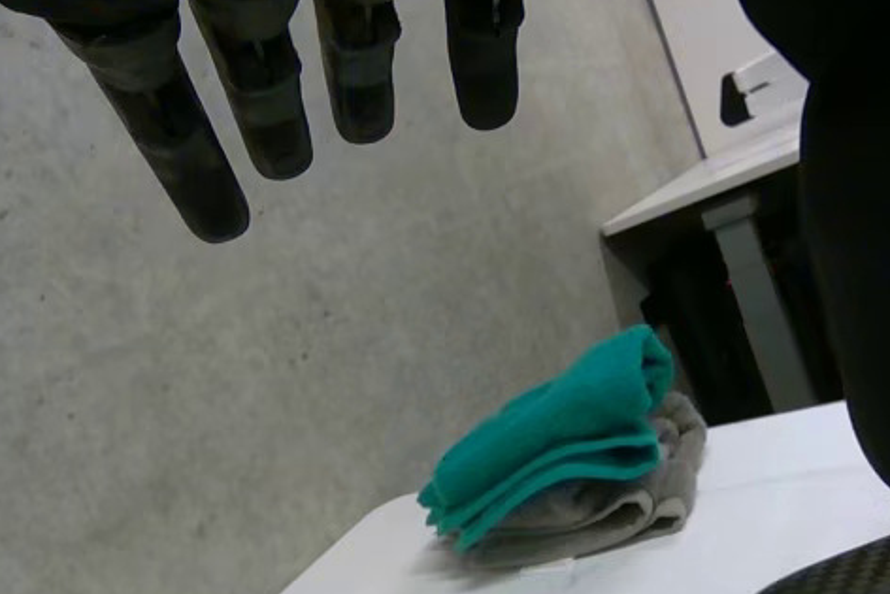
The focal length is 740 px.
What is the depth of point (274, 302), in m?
0.88
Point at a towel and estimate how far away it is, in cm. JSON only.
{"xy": [577, 427], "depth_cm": 54.7}
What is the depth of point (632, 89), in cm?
212.9
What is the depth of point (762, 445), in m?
0.63
